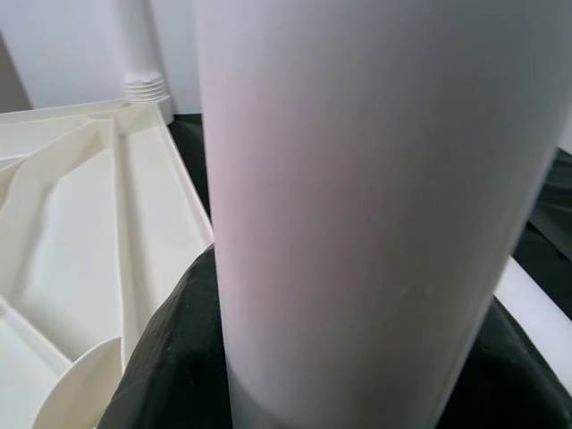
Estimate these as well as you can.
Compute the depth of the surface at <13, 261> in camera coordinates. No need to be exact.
0.23m

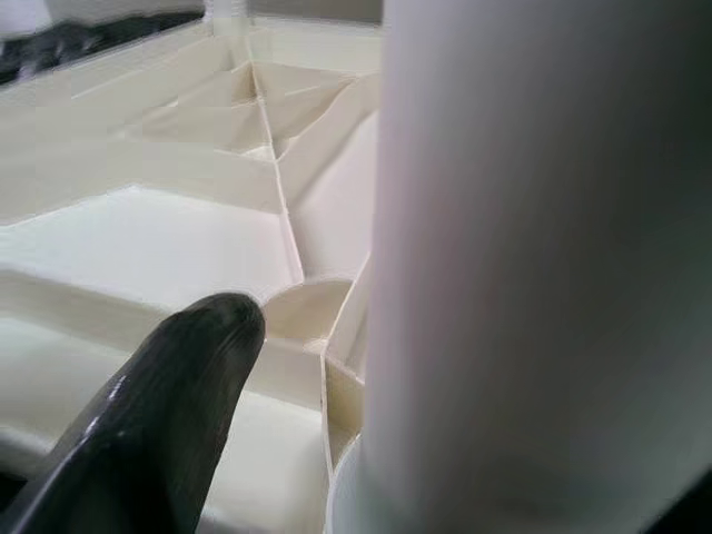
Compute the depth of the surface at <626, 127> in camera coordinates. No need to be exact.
0.04m

